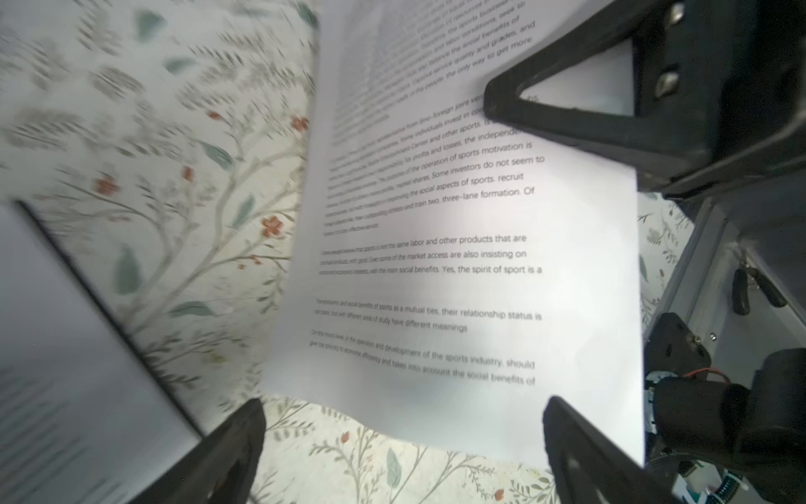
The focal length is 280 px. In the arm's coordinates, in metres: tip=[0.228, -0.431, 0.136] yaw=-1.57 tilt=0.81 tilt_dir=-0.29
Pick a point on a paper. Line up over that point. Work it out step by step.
Paper: pixel (460, 307)
Spot straight below the gripper: (351, 378)
Error right in the image ~ 0.035 m
Error up in the image ~ 0.037 m
Image right, in the arm's axes = (cos(yaw), sin(yaw)) = (cos(-1.57), sin(-1.57)) = (0.001, -1.000)
Image up, in the arm's axes = (-sin(yaw), cos(yaw)) = (1.000, 0.001)
Move = error right * image right + error up * image up = 0.035 * (0.001, -1.000) + 0.037 * (1.000, 0.001) = (0.037, -0.035) m
Goal = tip + move = (0.228, -0.431) + (0.037, -0.035) = (0.265, -0.466) m
Distance to move = sqrt(0.037**2 + (-0.035)**2) = 0.051 m
Lined up before moving (within 0.02 m)? 0.051 >= 0.02, so no
